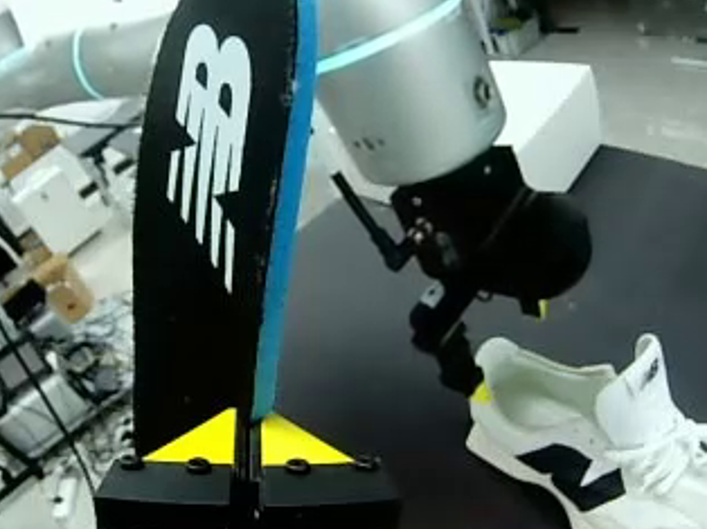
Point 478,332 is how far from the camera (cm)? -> 56.3 cm
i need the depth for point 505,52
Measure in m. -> 3.211 m
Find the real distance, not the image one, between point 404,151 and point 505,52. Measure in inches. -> 139.0 in
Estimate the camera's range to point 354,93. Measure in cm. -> 21.7 cm
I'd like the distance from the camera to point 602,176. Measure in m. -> 0.688 m
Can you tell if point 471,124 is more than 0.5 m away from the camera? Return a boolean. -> false
